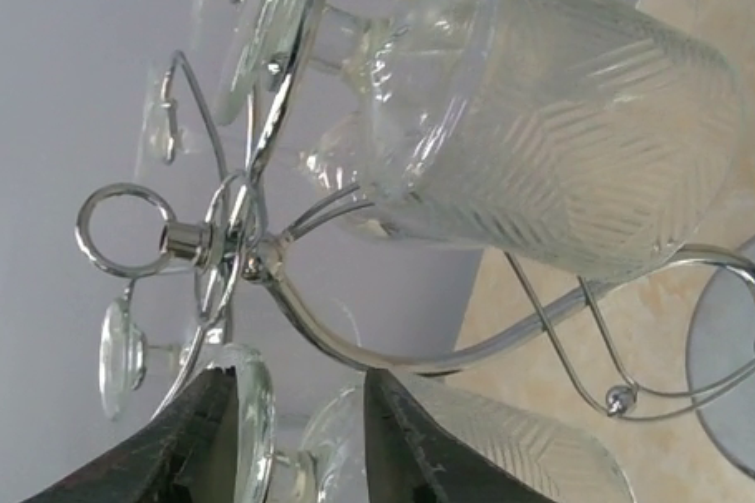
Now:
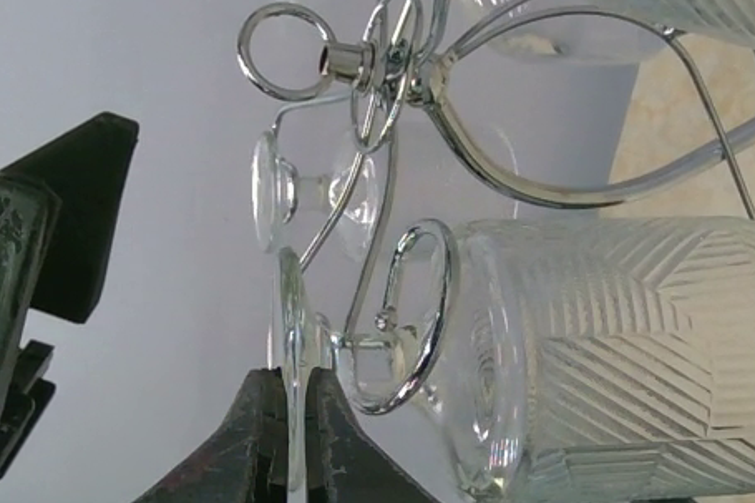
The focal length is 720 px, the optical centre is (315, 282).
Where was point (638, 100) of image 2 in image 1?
hidden
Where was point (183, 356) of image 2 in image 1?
[48, 446]
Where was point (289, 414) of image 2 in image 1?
on the gripper
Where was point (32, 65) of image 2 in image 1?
out of view
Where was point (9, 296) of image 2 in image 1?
out of view
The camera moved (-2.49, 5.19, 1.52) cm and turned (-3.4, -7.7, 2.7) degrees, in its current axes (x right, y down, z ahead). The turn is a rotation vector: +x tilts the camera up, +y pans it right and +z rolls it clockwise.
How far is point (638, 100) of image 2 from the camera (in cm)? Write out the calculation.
Same point in image 1: hidden, so can't triangulate
Depth ≈ 61.3 cm
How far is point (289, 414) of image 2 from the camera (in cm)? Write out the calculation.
Same point in image 1: it moves with the camera, so can't triangulate
Depth ≈ 11.3 cm
